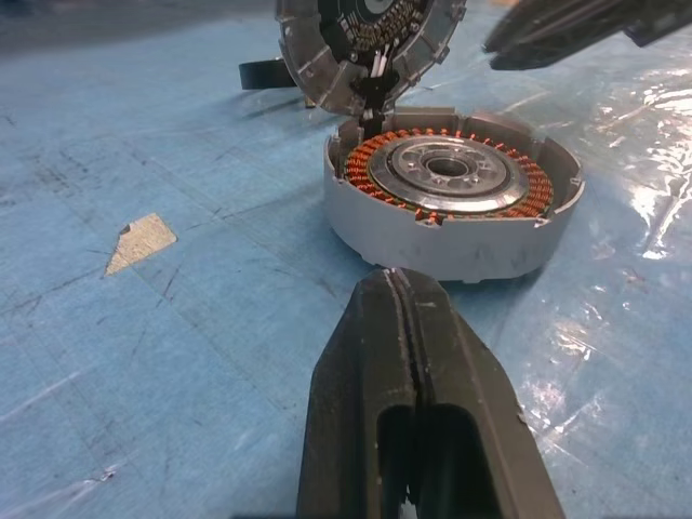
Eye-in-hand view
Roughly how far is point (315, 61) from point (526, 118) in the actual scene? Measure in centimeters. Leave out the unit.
17.2
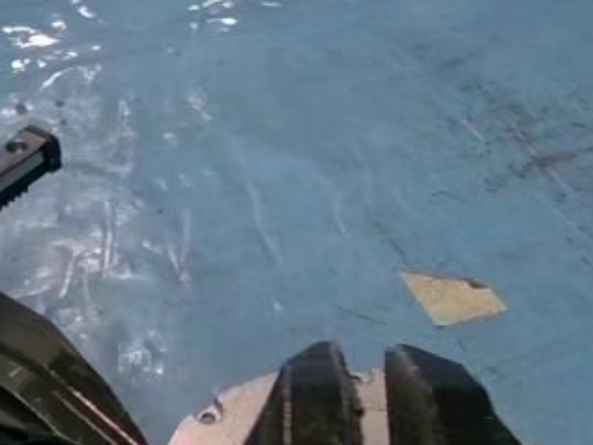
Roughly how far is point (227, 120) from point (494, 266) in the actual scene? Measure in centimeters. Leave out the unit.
13.9
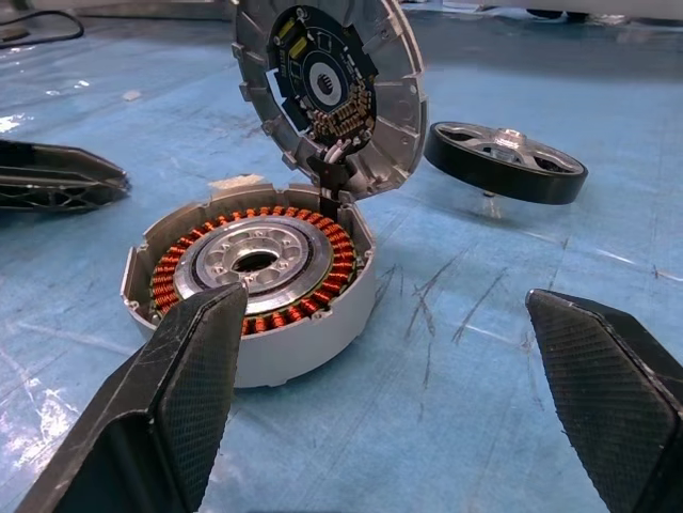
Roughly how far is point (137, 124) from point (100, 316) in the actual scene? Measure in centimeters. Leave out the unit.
25.3
